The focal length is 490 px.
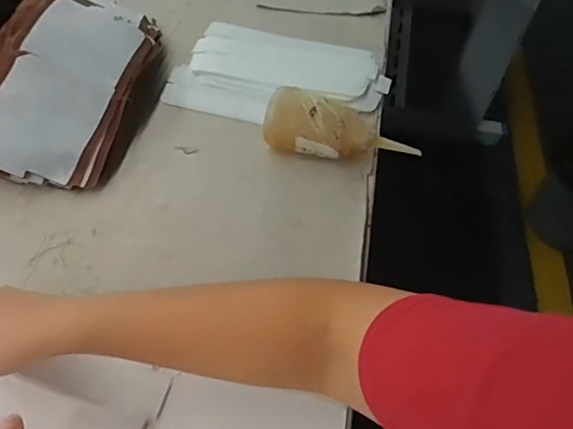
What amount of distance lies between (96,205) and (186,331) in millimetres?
242

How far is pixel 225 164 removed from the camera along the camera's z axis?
1.781ft

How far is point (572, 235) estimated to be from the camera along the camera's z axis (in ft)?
5.009

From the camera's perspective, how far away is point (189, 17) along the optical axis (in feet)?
2.331

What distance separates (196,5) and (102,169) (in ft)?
1.119

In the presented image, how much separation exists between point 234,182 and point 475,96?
124.7 cm

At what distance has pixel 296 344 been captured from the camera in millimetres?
320

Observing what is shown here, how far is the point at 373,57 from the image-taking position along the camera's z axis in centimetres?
65.8

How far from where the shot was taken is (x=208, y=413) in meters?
0.386

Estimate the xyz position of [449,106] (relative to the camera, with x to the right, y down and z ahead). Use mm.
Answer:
(523, -349, 1600)

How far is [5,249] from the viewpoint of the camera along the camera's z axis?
1.570 ft

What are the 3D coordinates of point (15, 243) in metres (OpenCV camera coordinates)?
(-0.273, 0.029, 0.482)

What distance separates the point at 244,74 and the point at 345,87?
5.13 inches

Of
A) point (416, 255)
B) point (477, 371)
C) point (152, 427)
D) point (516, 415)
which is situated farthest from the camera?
point (416, 255)

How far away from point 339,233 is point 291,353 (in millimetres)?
183

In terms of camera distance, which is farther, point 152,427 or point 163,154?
point 163,154

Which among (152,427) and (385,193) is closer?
(152,427)

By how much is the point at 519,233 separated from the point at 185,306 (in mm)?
1305

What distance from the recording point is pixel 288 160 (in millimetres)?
540

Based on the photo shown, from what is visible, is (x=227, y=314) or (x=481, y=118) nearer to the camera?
(x=227, y=314)

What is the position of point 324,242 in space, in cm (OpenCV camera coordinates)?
(3.6, 2.8, 47.7)

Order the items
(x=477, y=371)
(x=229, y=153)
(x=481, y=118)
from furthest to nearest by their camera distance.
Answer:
1. (x=481, y=118)
2. (x=229, y=153)
3. (x=477, y=371)

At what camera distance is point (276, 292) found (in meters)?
0.330
